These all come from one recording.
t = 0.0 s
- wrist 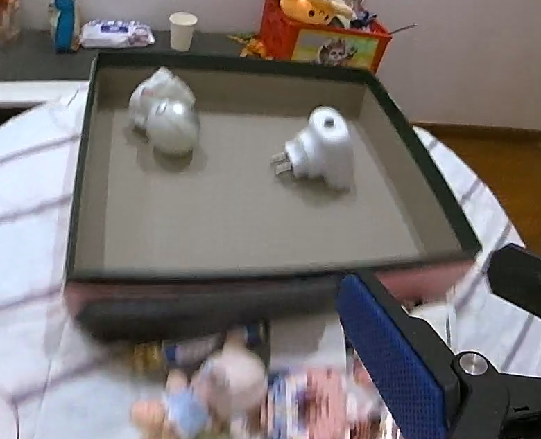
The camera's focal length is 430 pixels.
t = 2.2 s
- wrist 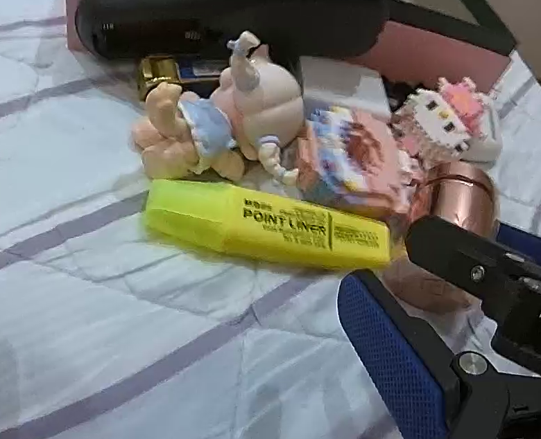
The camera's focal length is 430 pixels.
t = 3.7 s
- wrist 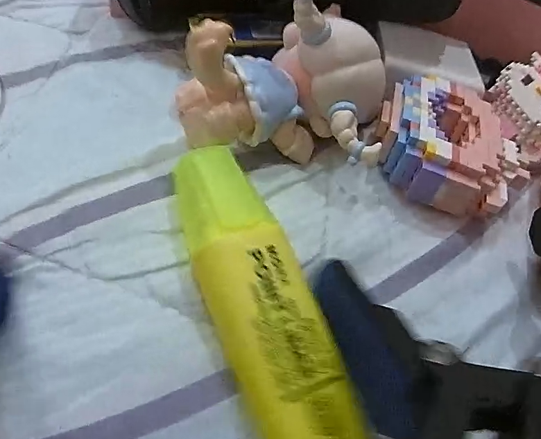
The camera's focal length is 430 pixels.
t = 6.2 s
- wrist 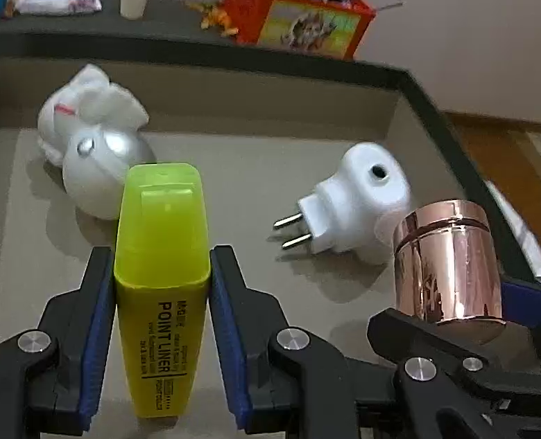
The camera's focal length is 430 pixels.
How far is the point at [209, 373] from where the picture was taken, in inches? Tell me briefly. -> The point at [209, 373] sits about 6.9 in away.
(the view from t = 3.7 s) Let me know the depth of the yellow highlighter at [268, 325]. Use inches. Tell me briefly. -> The yellow highlighter at [268, 325] sits about 3.8 in away.
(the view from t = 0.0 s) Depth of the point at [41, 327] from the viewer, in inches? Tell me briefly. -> Estimated at 8.8 in.
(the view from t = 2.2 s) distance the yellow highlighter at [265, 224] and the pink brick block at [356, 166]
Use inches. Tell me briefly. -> About 2.0 in.
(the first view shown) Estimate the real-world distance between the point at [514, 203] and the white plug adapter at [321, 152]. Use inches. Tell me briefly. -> Straight line: 69.0 in.
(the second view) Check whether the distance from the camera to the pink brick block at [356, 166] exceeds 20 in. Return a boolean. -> False
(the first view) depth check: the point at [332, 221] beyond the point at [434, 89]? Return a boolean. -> False
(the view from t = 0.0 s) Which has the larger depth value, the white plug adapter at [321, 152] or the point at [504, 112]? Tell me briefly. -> The point at [504, 112] is more distant.
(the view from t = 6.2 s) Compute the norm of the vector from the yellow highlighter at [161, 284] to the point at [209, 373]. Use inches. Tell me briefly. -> I'd say 3.6 in.
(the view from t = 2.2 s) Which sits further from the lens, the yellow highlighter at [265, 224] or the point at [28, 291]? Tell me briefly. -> The yellow highlighter at [265, 224] is the farther one.
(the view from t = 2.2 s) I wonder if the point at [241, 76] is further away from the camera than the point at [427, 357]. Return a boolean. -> True
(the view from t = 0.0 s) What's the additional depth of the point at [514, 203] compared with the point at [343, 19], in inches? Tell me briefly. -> Approximately 24.6 in.
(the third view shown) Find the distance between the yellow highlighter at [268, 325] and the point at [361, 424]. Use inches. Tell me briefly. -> That's roughly 1.3 in.
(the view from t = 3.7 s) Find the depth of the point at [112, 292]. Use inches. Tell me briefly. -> 4.0 in, roughly.
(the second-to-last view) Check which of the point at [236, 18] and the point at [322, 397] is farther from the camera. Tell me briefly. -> The point at [236, 18] is the farther one.
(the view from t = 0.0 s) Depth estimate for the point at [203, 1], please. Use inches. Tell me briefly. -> 42.8 in or so.
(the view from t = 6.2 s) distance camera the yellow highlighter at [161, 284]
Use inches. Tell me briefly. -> About 3.9 in from the camera.
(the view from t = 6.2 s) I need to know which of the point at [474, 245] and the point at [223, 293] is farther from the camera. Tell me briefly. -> The more distant is the point at [474, 245].
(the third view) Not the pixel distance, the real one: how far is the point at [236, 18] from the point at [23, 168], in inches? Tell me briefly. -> Looks like 3.9 in.
